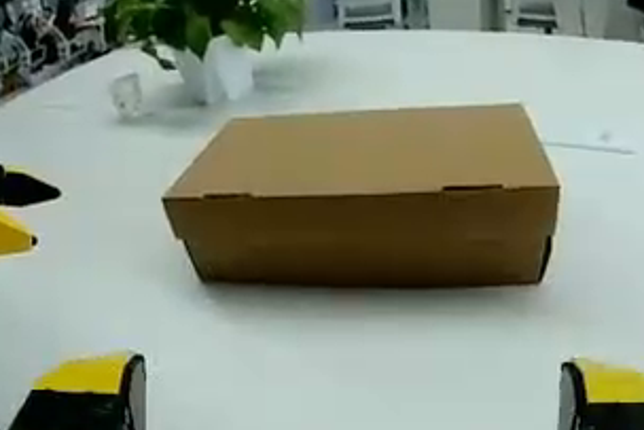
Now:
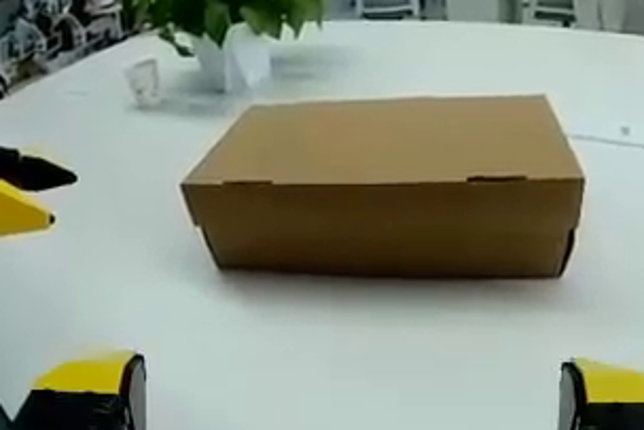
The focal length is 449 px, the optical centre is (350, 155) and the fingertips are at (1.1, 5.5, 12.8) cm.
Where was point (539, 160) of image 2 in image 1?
[515, 168]
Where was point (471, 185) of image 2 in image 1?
[447, 194]
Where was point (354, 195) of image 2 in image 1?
[333, 207]
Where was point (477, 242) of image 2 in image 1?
[456, 250]
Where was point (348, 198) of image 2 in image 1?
[327, 209]
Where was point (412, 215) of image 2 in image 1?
[390, 224]
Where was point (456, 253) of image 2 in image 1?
[436, 261]
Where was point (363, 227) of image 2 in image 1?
[343, 238]
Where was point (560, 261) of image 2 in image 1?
[539, 267]
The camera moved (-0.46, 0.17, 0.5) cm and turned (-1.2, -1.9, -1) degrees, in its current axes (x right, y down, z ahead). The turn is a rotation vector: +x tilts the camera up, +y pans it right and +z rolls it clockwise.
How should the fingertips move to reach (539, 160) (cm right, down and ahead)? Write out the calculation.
Match in image 1: (515, 168)
Lens distortion: small
Without the rotation = (515, 168) rotated by (1.2, 1.9, 1) degrees = (532, 162)
Shift in x = 532 - 539 = -7 px, too small to triangulate
Estimated depth ≈ 29.3 cm
Right of the camera ≈ 13.2 cm
Down from the camera ≈ 0.4 cm
From the fingertips = (right, down, depth) - fingertips = (13.2, 0.4, 29.3) - (1.1, 5.5, 12.8) = (12.1, -5.1, 16.5) cm
Is that point where the fingertips would close? no
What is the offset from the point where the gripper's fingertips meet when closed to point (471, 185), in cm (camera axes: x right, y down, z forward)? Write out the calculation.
Match in image 1: (447, 194)
Lens distortion: small
Without the rotation = (447, 194) rotated by (1.2, 1.9, 1) degrees = (462, 187)
Shift in x = 462 - 471 = -9 px, too small to triangulate
Estimated depth ≈ 28.7 cm
Right of the camera ≈ 7.9 cm
Down from the camera ≈ 2.0 cm
From the fingertips = (right, down, depth) - fingertips = (7.9, 2.0, 28.7) - (1.1, 5.5, 12.8) = (6.8, -3.5, 15.9) cm
Is that point where the fingertips would close? no
